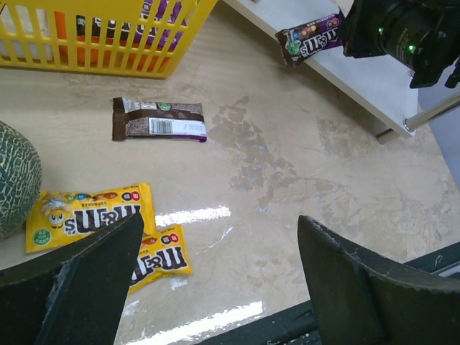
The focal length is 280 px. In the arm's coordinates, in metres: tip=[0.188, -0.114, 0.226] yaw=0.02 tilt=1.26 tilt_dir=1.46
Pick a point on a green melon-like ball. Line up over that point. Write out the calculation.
Green melon-like ball: pixel (13, 180)
Going straight down, the gripper lands at: (159, 257)
Gap right in the picture ≈ -0.129 m
Gap up in the picture ≈ 0.046 m
Picture right, in the arm's axes = (cos(yaw), sin(yaw)) = (cos(0.02), sin(0.02)) = (1.000, 0.020)
Picture up, in the arm's axes = (-sin(yaw), cos(yaw)) = (-0.020, 1.000)
Move = gap right · picture right + gap up · picture up = -0.129 · (1.000, 0.020) + 0.046 · (-0.020, 1.000) = (-0.130, 0.043) m
New position = tip + move = (0.188, -0.114) + (-0.130, 0.043) = (0.058, -0.071) m
Distance to move = √((-0.130)² + 0.043²) = 0.137 m
Lined up before the move (within 0.02 m)? 0.137 ≥ 0.02, so no
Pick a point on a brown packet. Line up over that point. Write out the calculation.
Brown packet: pixel (158, 118)
Going straight down, the gripper lands at: (159, 257)
Gap right in the picture ≈ -0.017 m
Gap up in the picture ≈ 0.179 m
Picture right, in the arm's axes = (cos(yaw), sin(yaw)) = (cos(0.02), sin(0.02)) = (1.000, 0.020)
Picture up, in the arm's axes = (-sin(yaw), cos(yaw)) = (-0.020, 1.000)
Move = gap right · picture right + gap up · picture up = -0.017 · (1.000, 0.020) + 0.179 · (-0.020, 1.000) = (-0.021, 0.179) m
New position = tip + move = (0.188, -0.114) + (-0.021, 0.179) = (0.167, 0.065) m
Distance to move = √((-0.021)² + 0.179²) = 0.180 m
Lined up before the move (within 0.02 m)? 0.180 ≥ 0.02, so no
